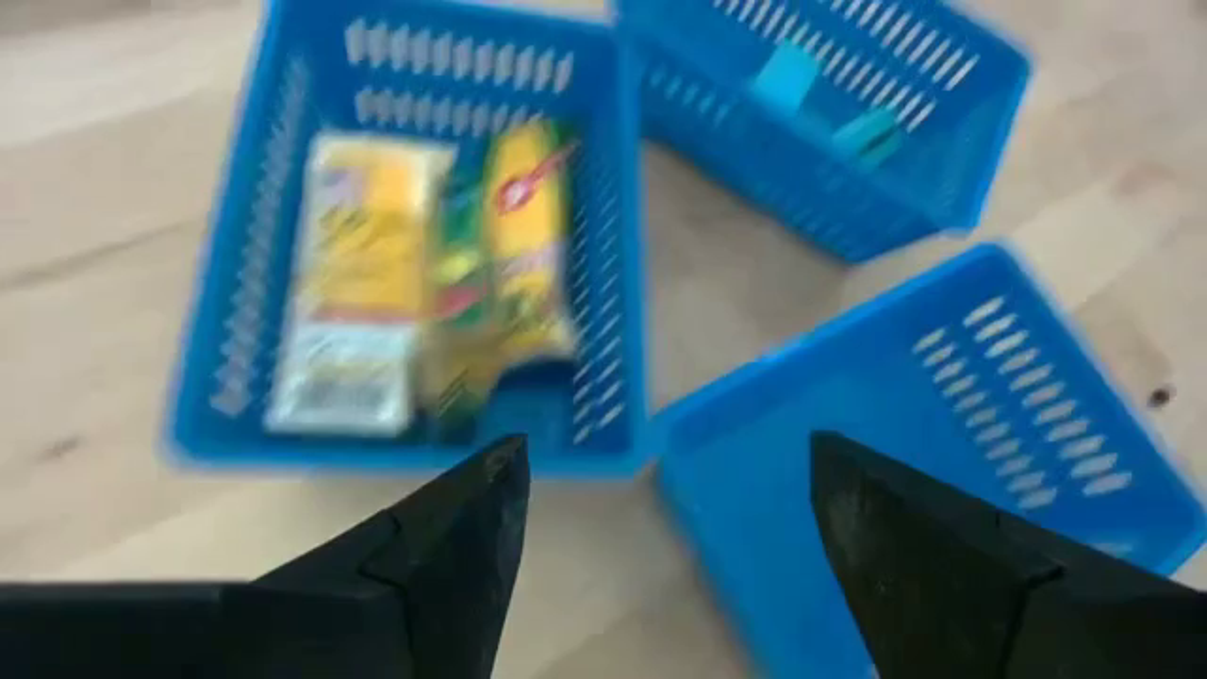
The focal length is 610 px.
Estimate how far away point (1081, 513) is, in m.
0.219
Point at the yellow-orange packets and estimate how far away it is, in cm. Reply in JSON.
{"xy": [415, 264], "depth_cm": 19.2}
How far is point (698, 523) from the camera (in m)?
0.202
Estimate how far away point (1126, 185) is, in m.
0.335
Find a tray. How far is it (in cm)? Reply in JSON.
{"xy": [248, 283], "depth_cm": 16.7}
